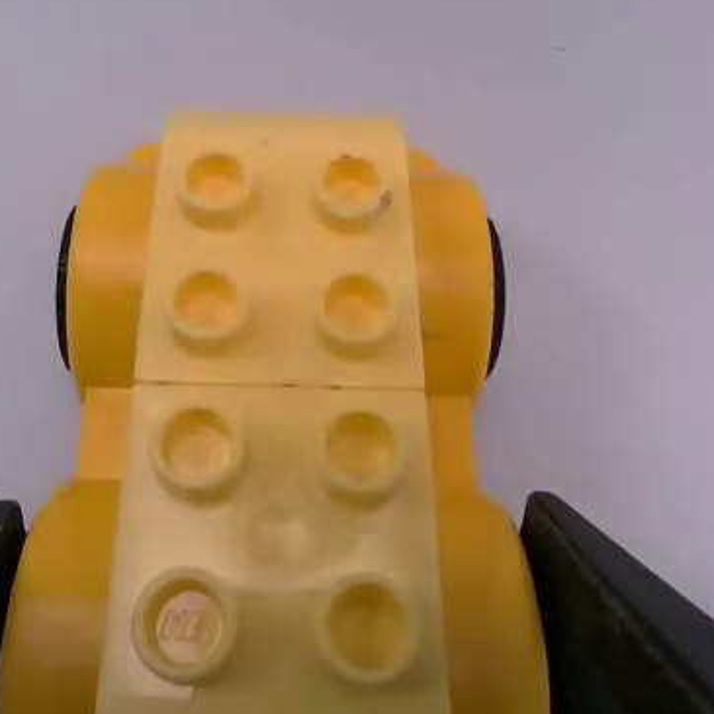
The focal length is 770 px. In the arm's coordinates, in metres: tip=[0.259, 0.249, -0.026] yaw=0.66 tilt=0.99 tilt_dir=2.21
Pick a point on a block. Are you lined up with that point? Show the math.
Block: pixel (278, 589)
Where the gripper would land if it went straight down: (276, 542)
Offset right in the picture ≈ -0.001 m
Offset up in the picture ≈ -0.007 m
Picture right, in the arm's axes = (cos(yaw), sin(yaw)) = (cos(0.66), sin(0.66)) = (0.790, 0.613)
Picture up, in the arm's axes = (-sin(yaw), cos(yaw)) = (-0.613, 0.790)
Move = offset right × picture right + offset up × picture up = -0.001 × (0.790, 0.613) + (-0.007) × (-0.613, 0.790) = (0.004, -0.006) m
Goal = tip + move = (0.259, 0.249) + (0.004, -0.006) = (0.263, 0.243) m
Length of the move = √(0.004² + (-0.006)²) = 0.007 m
Lined up (within 0.02 m)? 0.007 < 0.02, so yes
